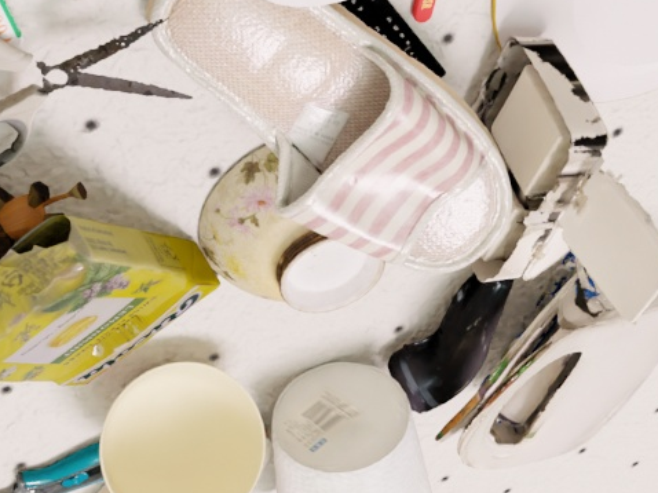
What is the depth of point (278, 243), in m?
0.79
